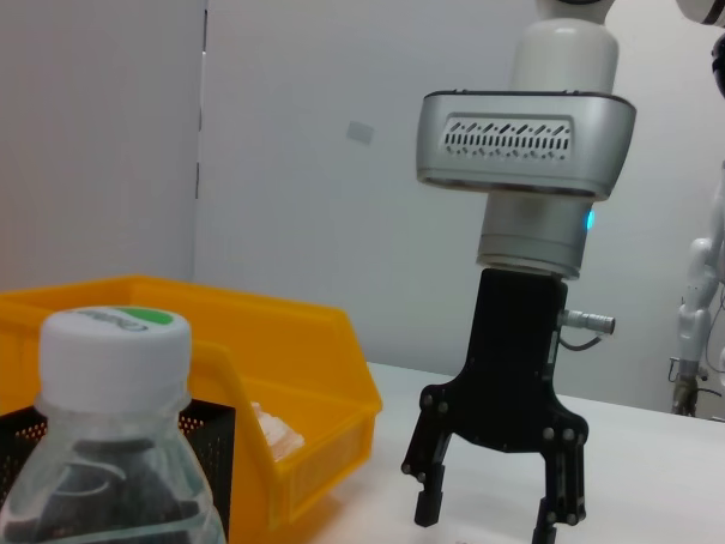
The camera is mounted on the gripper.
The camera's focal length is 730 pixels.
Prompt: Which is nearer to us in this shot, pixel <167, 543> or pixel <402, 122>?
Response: Pixel <167, 543>.

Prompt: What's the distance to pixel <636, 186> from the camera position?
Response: About 240.4 cm.

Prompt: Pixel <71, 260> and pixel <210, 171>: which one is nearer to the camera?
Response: Pixel <71, 260>.

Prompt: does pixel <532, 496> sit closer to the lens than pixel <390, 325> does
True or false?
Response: True.

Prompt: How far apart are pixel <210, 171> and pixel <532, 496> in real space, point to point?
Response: About 54.9 cm.

